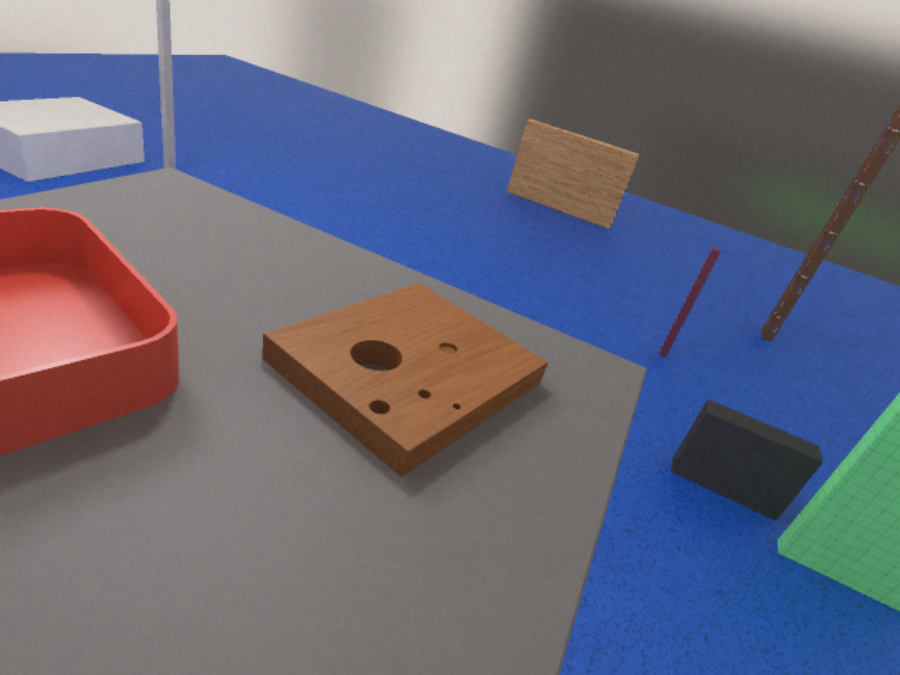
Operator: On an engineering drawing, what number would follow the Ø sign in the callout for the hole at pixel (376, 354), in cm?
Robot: 4.7
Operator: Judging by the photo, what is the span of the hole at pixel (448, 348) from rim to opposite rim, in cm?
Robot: 1.8
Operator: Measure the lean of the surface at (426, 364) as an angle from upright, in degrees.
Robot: 90
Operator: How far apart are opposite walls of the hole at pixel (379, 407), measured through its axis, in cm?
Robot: 1.7
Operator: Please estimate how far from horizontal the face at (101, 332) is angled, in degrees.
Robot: 0
